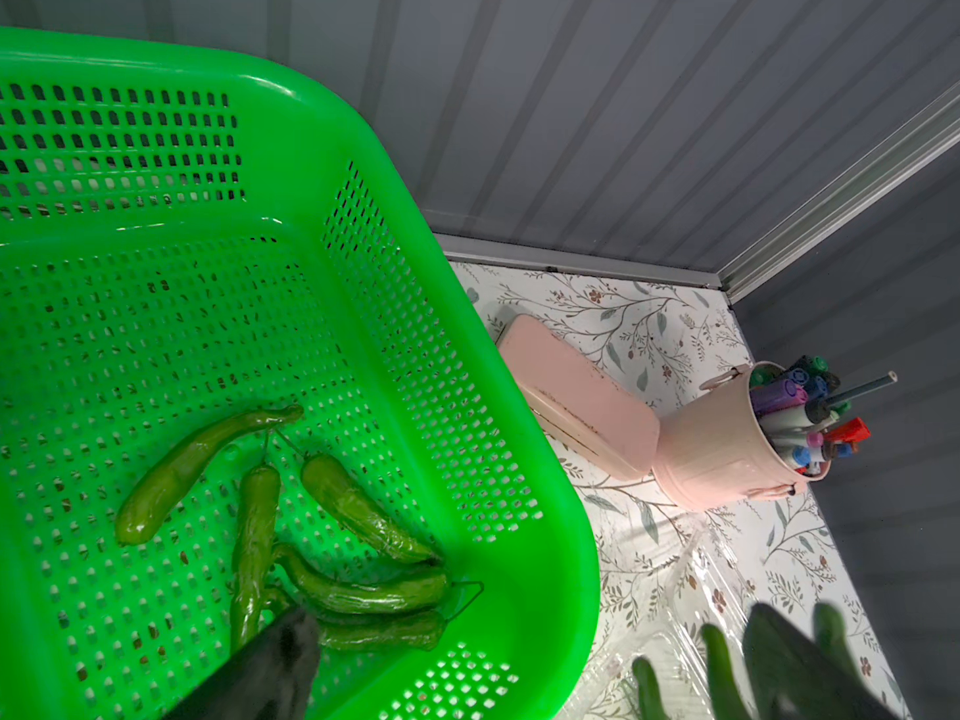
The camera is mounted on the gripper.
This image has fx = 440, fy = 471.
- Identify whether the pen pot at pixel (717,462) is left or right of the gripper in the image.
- Right
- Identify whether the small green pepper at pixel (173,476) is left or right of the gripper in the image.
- Left
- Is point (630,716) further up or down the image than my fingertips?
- Down
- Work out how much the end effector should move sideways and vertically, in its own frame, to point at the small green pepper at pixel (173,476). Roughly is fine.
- Left by 18 centimetres / down by 6 centimetres
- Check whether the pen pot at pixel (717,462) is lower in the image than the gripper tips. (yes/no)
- No
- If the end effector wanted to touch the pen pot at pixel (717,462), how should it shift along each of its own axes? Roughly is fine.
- Right by 16 centimetres / down by 13 centimetres / forward by 23 centimetres
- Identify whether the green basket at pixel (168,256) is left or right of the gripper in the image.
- Left
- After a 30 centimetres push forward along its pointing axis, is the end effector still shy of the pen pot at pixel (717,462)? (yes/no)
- No
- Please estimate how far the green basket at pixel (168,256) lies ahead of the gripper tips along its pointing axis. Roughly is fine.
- About 22 centimetres
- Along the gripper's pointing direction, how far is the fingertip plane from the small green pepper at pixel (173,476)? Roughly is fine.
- About 12 centimetres
